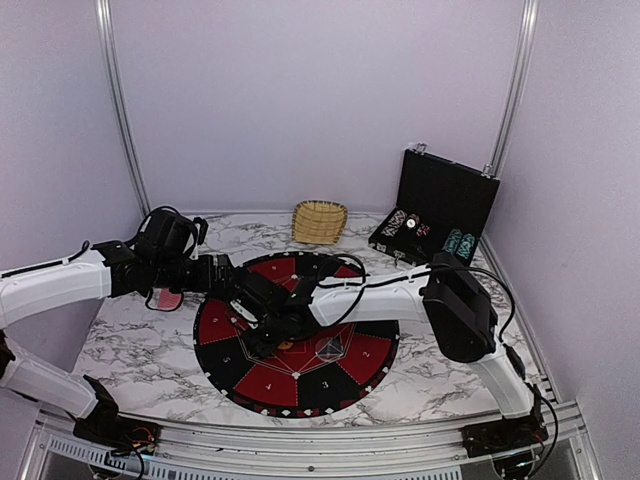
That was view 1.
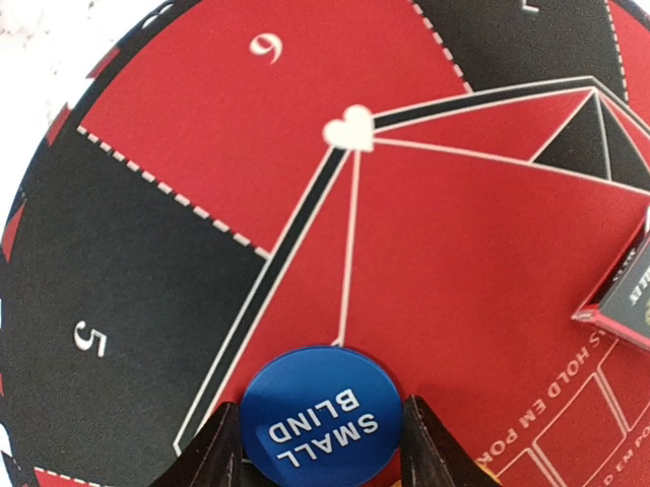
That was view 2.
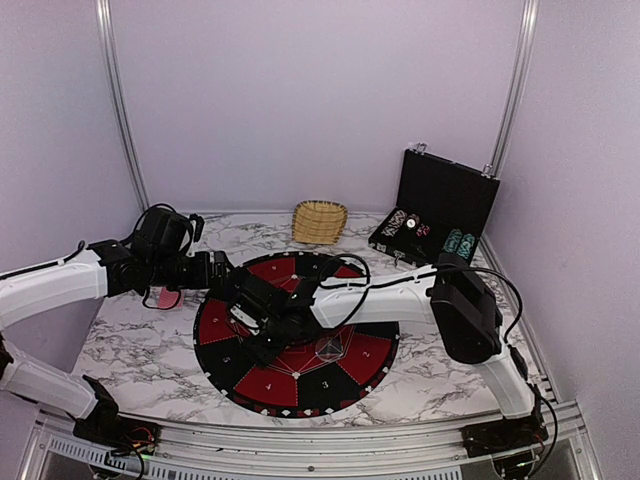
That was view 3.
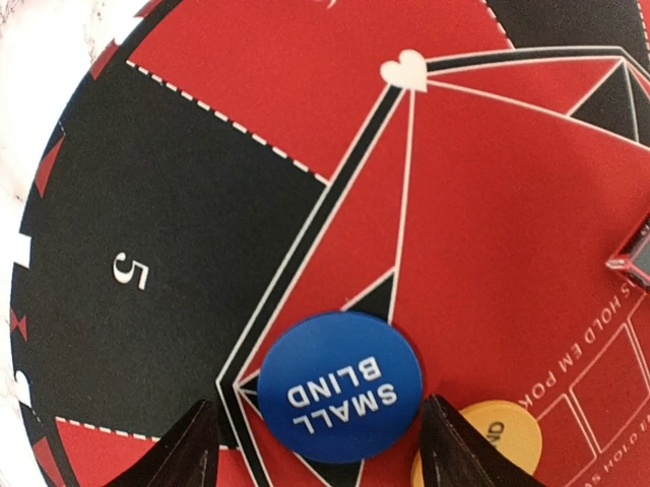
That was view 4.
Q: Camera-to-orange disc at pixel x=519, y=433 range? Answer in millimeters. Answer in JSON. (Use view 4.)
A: {"answer_mm": 92}
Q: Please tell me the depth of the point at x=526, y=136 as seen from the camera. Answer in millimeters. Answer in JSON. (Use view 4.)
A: {"answer_mm": 100}
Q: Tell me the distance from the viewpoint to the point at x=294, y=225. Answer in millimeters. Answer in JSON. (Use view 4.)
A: {"answer_mm": 100}
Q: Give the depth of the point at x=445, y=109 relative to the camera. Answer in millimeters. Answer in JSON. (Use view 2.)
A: {"answer_mm": 105}
